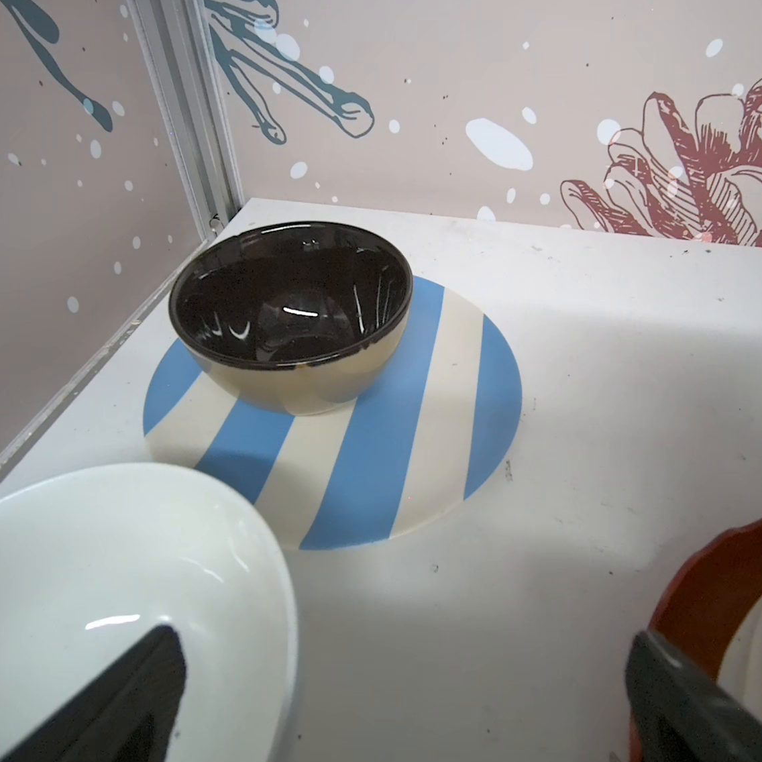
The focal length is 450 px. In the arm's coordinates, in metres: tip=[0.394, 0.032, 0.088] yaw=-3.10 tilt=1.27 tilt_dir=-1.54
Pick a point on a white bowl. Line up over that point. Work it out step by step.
White bowl: pixel (12, 606)
Going straight down, the gripper lands at: (402, 737)
Offset right in the image ≈ -0.115 m
Offset up in the image ≈ 0.021 m
Image right, in the arm's axes = (cos(yaw), sin(yaw)) = (cos(-3.10), sin(-3.10)) = (-0.999, -0.042)
Image up, in the arm's axes = (-sin(yaw), cos(yaw)) = (0.042, -0.999)
Move = offset right * image right + offset up * image up = -0.115 * (-0.999, -0.042) + 0.021 * (0.042, -0.999) = (0.116, -0.016) m
New position = tip + move = (0.394, 0.032) + (0.116, -0.016) = (0.510, 0.016) m
Distance to move = sqrt(0.116^2 + (-0.016)^2) = 0.117 m
Lined up to begin with (within 0.02 m)? 0.117 >= 0.02, so no
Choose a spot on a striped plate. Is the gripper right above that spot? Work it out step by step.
Striped plate: pixel (347, 475)
Going straight down, the gripper lands at: (402, 737)
Offset right in the image ≈ -0.027 m
Offset up in the image ≈ 0.094 m
Image right, in the arm's axes = (cos(yaw), sin(yaw)) = (cos(-3.10), sin(-3.10)) = (-0.999, -0.042)
Image up, in the arm's axes = (-sin(yaw), cos(yaw)) = (0.042, -0.999)
Move = offset right * image right + offset up * image up = -0.027 * (-0.999, -0.042) + 0.094 * (0.042, -0.999) = (0.031, -0.093) m
New position = tip + move = (0.394, 0.032) + (0.031, -0.093) = (0.425, -0.061) m
Distance to move = sqrt(0.031^2 + (-0.093)^2) = 0.098 m
Lined up (within 0.02 m)? 0.098 >= 0.02, so no
